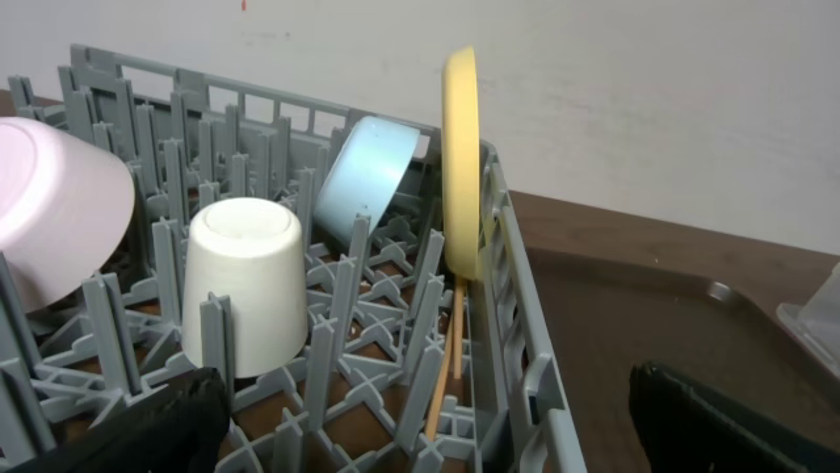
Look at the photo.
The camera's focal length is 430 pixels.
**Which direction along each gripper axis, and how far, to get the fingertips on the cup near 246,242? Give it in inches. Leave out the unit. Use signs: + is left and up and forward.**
(3, -1, 5)

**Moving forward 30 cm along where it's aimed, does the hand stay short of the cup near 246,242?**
no

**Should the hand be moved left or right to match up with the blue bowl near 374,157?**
left

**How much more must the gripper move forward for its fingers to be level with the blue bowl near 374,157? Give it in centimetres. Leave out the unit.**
24

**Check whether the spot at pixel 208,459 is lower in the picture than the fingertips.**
yes

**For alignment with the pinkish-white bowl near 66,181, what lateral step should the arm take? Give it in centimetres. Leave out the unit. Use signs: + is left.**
19

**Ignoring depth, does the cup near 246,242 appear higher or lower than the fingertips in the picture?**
higher

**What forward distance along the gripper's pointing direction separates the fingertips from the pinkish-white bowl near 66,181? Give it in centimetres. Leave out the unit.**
15

